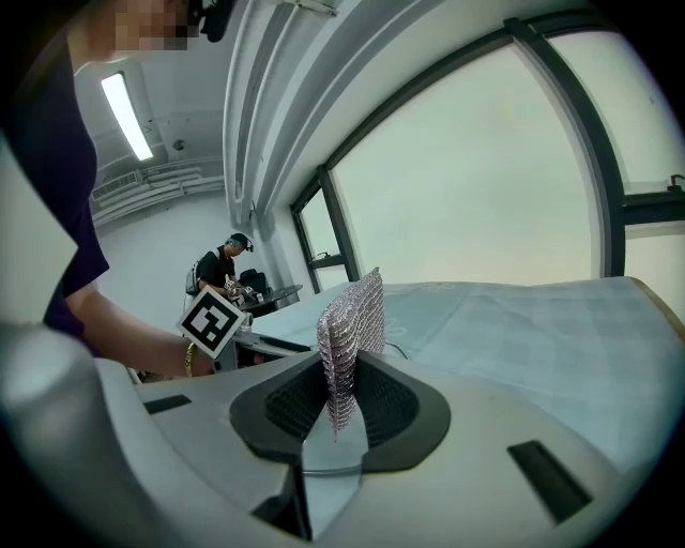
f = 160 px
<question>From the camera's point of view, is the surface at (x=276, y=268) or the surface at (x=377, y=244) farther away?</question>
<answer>the surface at (x=276, y=268)</answer>
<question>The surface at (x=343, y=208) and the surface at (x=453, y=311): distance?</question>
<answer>1.29 meters</answer>
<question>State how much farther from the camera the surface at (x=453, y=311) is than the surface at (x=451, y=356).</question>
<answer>0.13 meters</answer>
